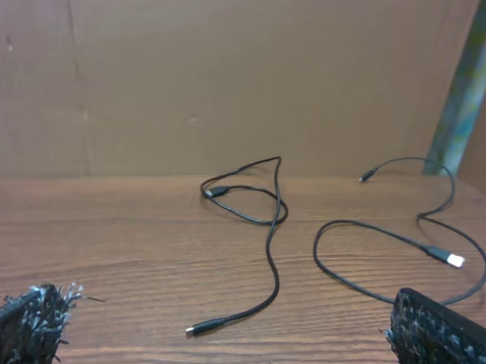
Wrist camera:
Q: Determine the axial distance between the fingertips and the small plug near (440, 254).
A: ~27.8 cm
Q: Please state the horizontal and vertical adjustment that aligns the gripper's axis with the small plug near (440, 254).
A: 26.8 cm right, then 19.1 cm down
